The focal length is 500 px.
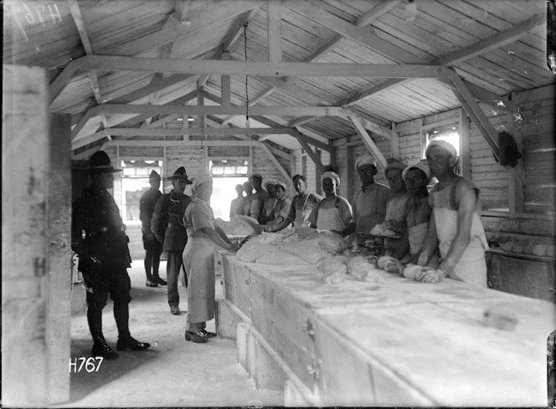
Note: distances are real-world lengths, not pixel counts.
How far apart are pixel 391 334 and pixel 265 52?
303 inches

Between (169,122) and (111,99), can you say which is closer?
(111,99)

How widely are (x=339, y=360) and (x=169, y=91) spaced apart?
34.3ft

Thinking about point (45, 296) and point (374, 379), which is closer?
point (374, 379)

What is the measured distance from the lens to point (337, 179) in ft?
19.9

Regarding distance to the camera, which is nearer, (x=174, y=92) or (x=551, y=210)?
(x=551, y=210)

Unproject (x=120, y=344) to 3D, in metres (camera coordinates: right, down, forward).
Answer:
(-1.58, 1.40, 5.02)

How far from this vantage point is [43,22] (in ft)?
14.0

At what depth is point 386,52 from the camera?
6266 mm

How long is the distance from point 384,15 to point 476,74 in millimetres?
1395

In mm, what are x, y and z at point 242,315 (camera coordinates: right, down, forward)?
(-311, 974, 4375)

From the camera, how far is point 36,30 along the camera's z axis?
4.41 m

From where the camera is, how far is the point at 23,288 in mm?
2973

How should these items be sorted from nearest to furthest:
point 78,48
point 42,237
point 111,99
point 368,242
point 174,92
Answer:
point 42,237 < point 368,242 < point 78,48 < point 111,99 < point 174,92

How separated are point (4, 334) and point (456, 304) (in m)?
2.67

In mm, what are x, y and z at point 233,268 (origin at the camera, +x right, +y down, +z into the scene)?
(-429, 610, 4793)

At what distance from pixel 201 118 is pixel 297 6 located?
6.72 meters

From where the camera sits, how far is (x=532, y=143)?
5855 mm

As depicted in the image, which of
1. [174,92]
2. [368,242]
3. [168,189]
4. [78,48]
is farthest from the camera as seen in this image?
[168,189]

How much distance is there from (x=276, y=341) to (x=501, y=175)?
467 centimetres

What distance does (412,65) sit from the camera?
6195 mm

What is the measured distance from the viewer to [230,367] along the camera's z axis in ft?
14.9

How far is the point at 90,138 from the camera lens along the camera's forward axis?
39.7 feet
